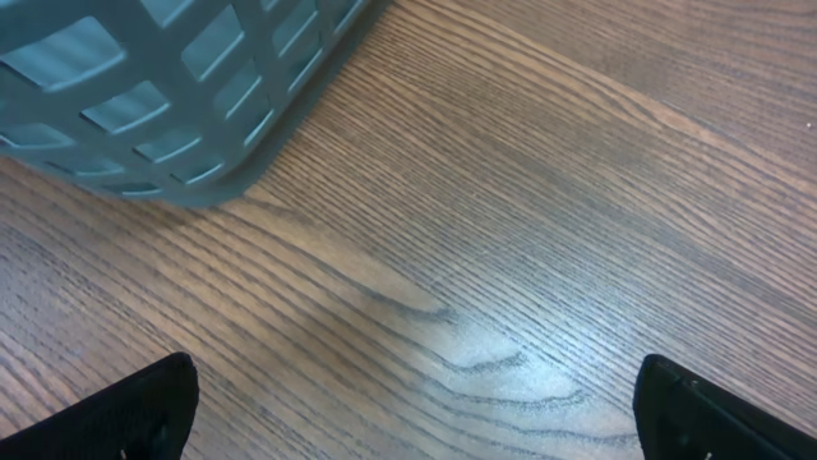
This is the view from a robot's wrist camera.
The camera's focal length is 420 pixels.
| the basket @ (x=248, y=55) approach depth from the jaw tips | 7.3 cm. |
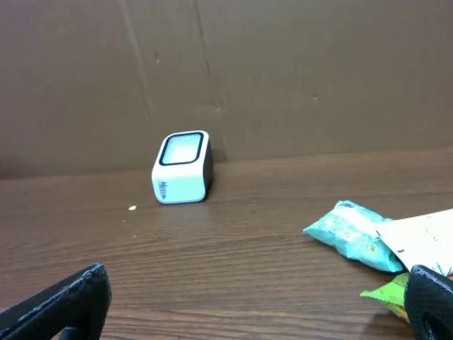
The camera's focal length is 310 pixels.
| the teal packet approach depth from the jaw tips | 21.9 cm. |
